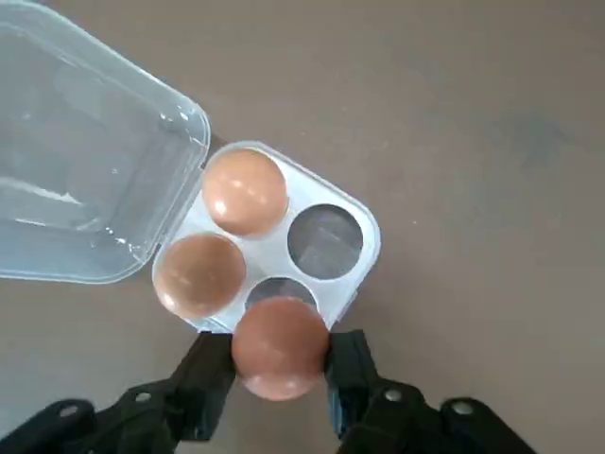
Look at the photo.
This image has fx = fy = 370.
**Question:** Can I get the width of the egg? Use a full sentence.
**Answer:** Measured across, the egg comes to 3.3 cm.

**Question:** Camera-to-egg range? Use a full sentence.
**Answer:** The camera is separated from the egg by 12.0 cm.

